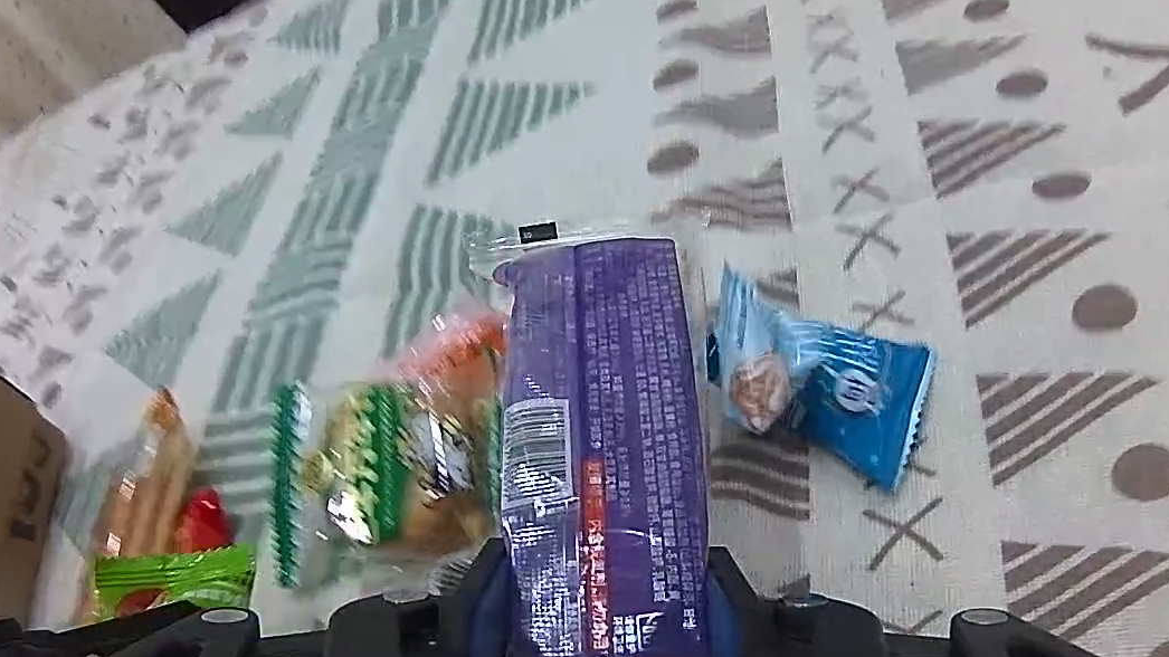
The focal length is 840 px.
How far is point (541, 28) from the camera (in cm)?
35.8
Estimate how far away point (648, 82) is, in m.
0.304
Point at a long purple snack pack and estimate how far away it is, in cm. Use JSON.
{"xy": [607, 513], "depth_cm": 13.3}
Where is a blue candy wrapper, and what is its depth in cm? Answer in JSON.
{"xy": [855, 387], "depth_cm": 18.5}
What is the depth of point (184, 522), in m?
0.241
